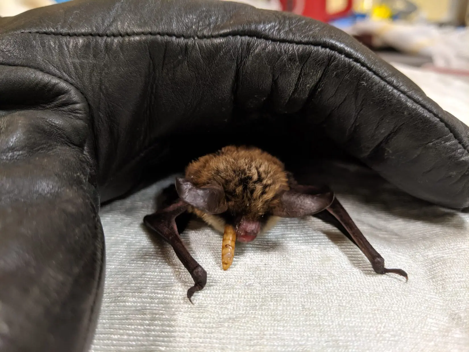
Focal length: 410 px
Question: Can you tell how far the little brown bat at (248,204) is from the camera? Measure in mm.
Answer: 128

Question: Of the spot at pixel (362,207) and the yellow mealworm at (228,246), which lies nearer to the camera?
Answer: yellow mealworm at (228,246)

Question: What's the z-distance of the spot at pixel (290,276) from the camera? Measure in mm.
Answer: 116

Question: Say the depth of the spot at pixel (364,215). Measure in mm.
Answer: 146

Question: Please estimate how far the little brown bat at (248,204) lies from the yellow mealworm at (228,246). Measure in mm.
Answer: 17

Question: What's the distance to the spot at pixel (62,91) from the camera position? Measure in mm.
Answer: 101

